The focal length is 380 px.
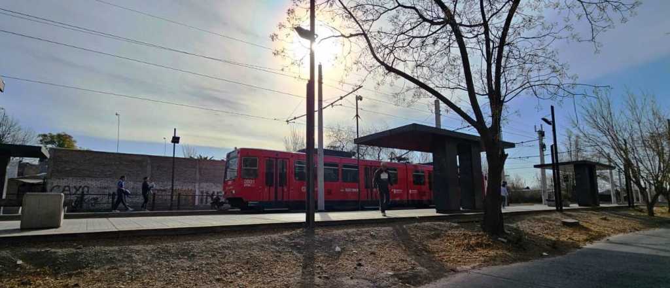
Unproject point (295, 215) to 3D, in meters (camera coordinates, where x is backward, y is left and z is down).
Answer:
(-12.30, 1.29, 2.31)

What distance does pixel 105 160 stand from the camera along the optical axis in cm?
2934

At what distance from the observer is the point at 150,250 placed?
19.8 feet

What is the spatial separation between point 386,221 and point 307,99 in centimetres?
398

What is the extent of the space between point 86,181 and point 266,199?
19.1 m

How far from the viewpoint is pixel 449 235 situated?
981 cm

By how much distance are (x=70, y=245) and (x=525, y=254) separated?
30.3 ft

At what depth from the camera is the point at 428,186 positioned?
24.5 metres

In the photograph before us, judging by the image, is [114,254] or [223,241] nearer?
[114,254]

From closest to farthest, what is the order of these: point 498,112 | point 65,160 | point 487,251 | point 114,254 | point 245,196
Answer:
point 114,254 < point 487,251 < point 498,112 < point 245,196 < point 65,160

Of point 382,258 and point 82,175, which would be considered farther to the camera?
point 82,175

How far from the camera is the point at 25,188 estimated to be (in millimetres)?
24766

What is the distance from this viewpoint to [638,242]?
1127 cm

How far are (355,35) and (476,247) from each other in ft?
22.2

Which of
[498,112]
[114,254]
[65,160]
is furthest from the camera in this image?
[65,160]

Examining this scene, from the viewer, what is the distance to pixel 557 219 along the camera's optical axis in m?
15.3

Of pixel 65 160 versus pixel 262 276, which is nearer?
pixel 262 276

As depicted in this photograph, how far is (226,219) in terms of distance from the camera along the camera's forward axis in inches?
383

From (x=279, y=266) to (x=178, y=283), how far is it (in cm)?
170

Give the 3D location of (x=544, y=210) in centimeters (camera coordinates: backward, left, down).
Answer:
(-1795, -996, 315)

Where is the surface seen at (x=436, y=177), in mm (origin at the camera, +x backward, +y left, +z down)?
(-15367, -4136, 1370)

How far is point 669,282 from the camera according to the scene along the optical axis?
6.18 meters

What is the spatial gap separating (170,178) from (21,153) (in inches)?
712
